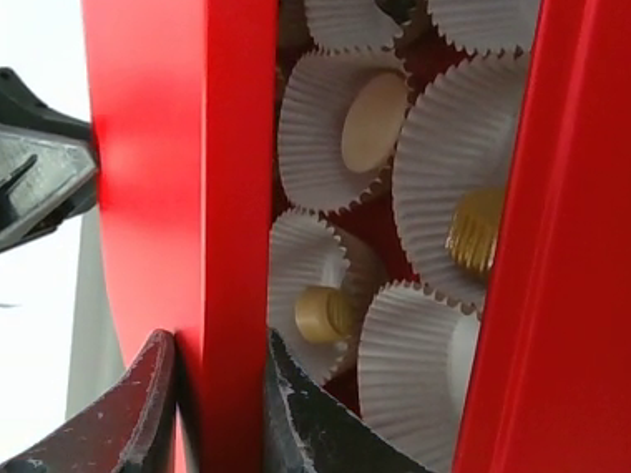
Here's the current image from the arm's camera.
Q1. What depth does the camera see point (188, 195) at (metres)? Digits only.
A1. 0.113

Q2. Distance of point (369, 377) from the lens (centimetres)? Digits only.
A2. 22.3

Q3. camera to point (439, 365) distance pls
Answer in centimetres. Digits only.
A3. 21.7

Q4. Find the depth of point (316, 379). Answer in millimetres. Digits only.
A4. 247

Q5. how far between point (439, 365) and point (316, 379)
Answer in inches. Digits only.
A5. 2.0

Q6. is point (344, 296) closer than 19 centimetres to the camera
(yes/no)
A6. no

